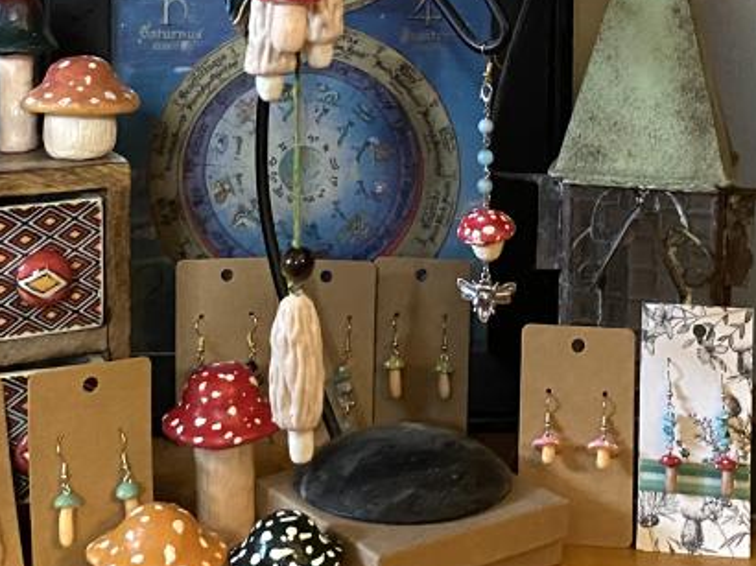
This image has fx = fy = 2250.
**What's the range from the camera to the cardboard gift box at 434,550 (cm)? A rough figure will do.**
I'd estimate 83 cm.

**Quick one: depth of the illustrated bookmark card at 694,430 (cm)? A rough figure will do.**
The camera is 88 cm from the illustrated bookmark card at 694,430.

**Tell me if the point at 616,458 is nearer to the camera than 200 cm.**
Yep

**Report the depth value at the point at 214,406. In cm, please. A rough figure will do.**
It's roughly 85 cm from the lens.

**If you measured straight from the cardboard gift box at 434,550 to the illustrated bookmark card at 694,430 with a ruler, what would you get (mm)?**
My estimate is 118 mm.

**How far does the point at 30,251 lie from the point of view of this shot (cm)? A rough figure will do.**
Around 88 cm.

